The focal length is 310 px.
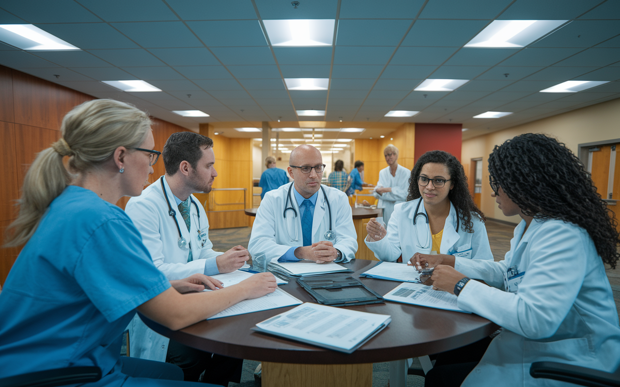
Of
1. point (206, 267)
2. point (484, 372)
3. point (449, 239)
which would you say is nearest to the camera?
point (484, 372)

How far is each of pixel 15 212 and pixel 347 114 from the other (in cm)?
897

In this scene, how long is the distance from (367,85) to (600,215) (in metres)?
5.73

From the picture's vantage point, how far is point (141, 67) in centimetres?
536

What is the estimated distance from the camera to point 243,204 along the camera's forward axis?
34.8ft

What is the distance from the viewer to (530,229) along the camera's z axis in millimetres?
1199

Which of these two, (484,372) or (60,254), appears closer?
(60,254)

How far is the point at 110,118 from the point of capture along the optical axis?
1016mm

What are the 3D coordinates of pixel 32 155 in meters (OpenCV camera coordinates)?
(-5.19, -0.72, 5.84)

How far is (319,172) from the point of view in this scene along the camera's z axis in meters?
2.35

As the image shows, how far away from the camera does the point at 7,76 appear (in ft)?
17.8

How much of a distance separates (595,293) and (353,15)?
11.7 ft

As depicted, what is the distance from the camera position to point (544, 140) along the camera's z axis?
1206 mm

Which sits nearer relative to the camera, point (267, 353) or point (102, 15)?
point (267, 353)

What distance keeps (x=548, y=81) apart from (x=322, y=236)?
620 centimetres

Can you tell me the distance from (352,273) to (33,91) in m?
7.34

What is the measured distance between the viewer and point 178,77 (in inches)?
232

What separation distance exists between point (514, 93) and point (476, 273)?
6828 mm

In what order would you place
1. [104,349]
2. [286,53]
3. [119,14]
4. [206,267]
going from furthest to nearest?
1. [286,53]
2. [119,14]
3. [206,267]
4. [104,349]

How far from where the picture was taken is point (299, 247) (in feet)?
6.20

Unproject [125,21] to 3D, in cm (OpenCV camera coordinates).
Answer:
(-220, -206, 373)

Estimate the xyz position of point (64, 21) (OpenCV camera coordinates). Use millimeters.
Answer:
(-2969, -2084, 3779)

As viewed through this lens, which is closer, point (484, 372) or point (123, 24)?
point (484, 372)
